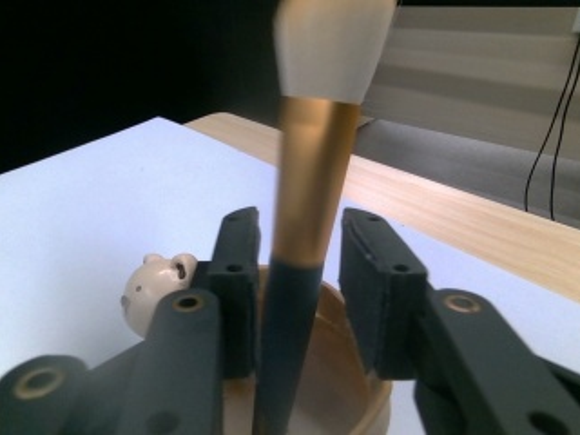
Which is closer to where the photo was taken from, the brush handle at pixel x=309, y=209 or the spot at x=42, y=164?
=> Pretty sure it's the brush handle at pixel x=309, y=209.
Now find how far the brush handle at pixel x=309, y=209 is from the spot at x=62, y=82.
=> 73.5 centimetres
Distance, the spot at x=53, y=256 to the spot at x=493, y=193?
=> roughly 149.9 centimetres
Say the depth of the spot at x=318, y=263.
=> It's 9.6 centimetres away.
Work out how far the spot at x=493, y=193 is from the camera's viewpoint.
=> Looks like 146.8 centimetres.
